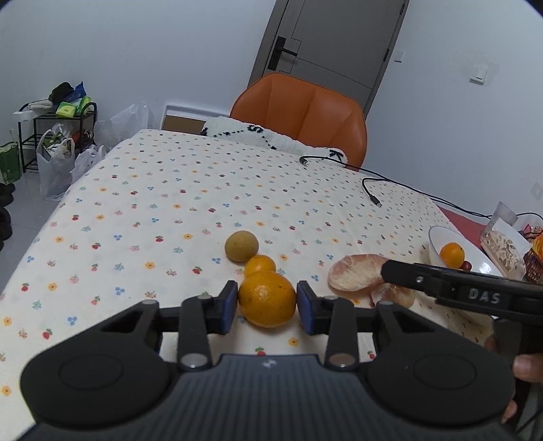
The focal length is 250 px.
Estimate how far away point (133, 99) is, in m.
1.338
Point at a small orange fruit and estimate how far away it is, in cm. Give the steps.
Location: (266, 297)
Opposite edges: (266, 271), (266, 327)
Apparent span = 327 − 271 = 56 px
True span ≈ 3.6 cm
Depth = focal length × true span ÷ apparent span = 250 × 3.6 ÷ 56 = 16.1 cm
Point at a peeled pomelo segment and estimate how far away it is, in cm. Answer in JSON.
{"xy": [357, 271], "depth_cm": 21.6}
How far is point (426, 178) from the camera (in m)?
1.124
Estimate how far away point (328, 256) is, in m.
0.259
